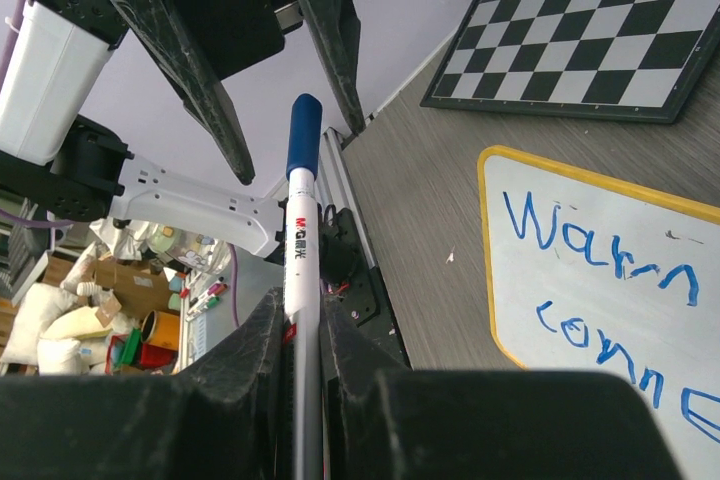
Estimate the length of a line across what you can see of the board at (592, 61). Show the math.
Actual span ≈ 30.2 cm
Opposite edges: (443, 61), (706, 61)
Span in pixels = 706 - 443 = 263 px
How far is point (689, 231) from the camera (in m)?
0.20
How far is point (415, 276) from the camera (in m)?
0.55
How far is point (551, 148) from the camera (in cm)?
45.9
